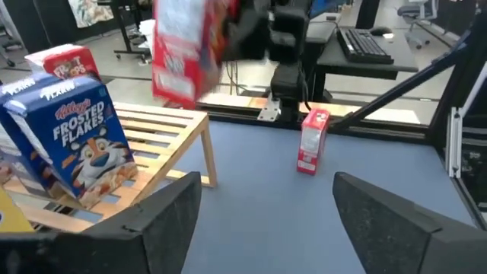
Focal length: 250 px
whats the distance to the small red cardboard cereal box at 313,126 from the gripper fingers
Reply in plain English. Distance from the fingertips to the small red cardboard cereal box at 313,126: 38 cm.
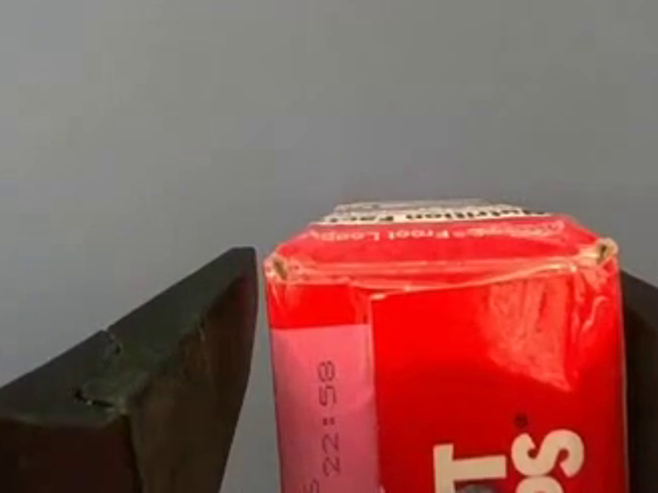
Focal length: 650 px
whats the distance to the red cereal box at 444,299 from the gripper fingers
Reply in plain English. Distance from the fingertips to the red cereal box at 444,299: 4 cm.
